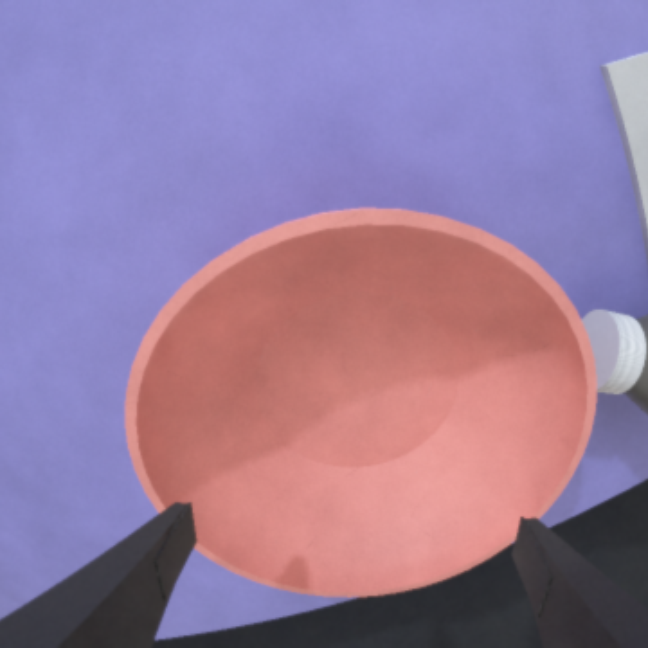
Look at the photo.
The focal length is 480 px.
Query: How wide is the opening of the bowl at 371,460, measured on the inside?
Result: 0.144m.
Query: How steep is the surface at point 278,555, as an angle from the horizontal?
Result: 65°.
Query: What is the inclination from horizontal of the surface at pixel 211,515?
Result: 63°.
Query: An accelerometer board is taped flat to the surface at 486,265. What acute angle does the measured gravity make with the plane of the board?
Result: 32°.
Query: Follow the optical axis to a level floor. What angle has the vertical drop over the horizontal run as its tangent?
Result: 65°.
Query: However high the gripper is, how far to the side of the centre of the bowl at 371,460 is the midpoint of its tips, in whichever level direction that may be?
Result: 0.008m.
